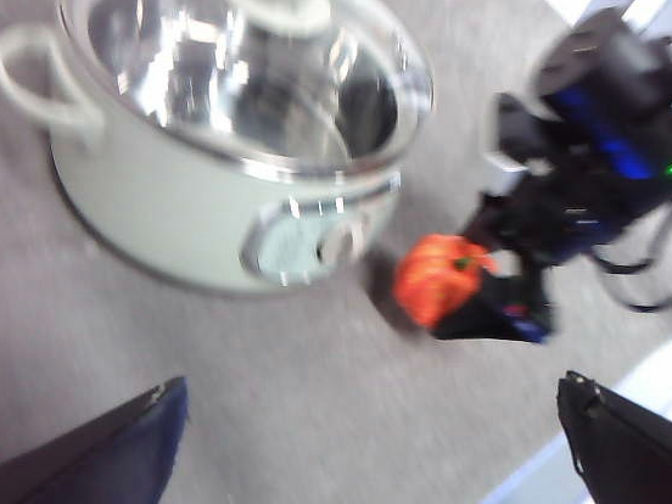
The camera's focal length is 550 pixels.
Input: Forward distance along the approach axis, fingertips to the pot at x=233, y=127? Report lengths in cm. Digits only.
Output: 39.0
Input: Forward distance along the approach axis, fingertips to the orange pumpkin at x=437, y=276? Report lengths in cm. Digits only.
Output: 25.6
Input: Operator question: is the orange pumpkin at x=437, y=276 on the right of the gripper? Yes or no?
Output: Yes
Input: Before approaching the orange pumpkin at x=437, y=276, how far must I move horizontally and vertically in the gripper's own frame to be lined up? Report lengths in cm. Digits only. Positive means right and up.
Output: (4.5, -6.4)
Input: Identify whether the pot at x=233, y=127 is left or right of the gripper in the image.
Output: left
